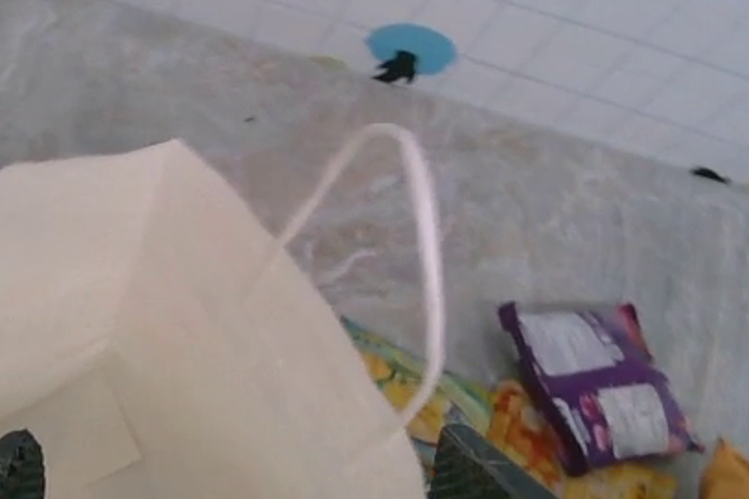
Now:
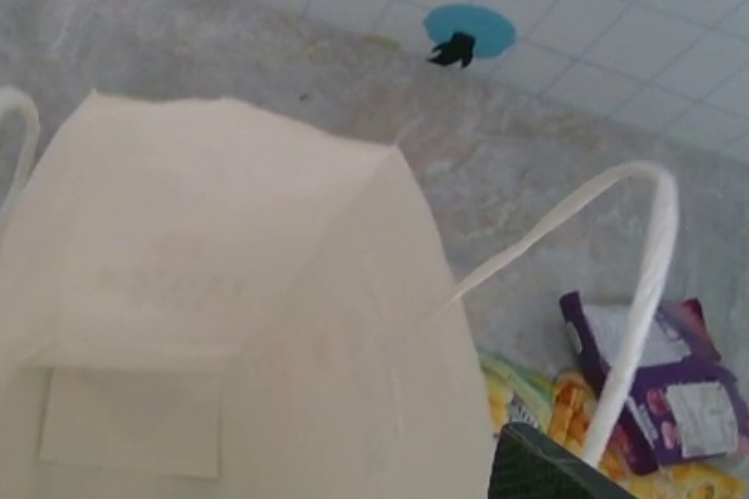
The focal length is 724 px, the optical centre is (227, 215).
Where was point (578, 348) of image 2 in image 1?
[516, 357]
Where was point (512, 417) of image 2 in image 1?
[450, 421]
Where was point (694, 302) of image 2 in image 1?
[629, 307]
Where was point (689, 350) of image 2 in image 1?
[622, 354]
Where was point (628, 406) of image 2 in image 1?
[562, 410]
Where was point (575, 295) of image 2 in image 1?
[511, 305]
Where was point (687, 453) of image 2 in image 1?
[619, 454]
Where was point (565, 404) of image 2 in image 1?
[503, 411]
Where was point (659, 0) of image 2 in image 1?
[589, 17]
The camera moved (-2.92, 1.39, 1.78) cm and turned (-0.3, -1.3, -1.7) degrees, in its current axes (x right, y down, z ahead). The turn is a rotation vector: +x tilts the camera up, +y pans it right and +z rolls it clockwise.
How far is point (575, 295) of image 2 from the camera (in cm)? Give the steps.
In image 1: (511, 305)
Lens distortion: small
With the camera's turn undone = (511, 305) rotated by (0.3, 1.3, 1.7) degrees = (527, 311)
Shift in x = 527 - 575 = -48 px
Pixels from centre = 527 - 227 = 300 px
Depth = (focal length × move right - pixels from centre × move ahead) / shift = (724 × (-2.92) - 300 × 1.78) / (-48) = (-2114.08 - 534) / (-48) = -2648.08 / (-48) = 55.2 cm
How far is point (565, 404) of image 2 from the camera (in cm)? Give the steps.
In image 1: (503, 411)
Lens distortion: small
With the camera's turn undone = (503, 411) rotated by (0.3, 1.3, 1.7) degrees = (516, 417)
Shift in x = 516 - 565 = -49 px
Pixels from centre = 516 - 227 = 289 px
Depth = (focal length × move right - pixels from centre × move ahead) / shift = (724 × (-2.92) - 289 × 1.78) / (-49) = (-2114.08 - 514.42) / (-49) = -2628.5 / (-49) = 53.6 cm
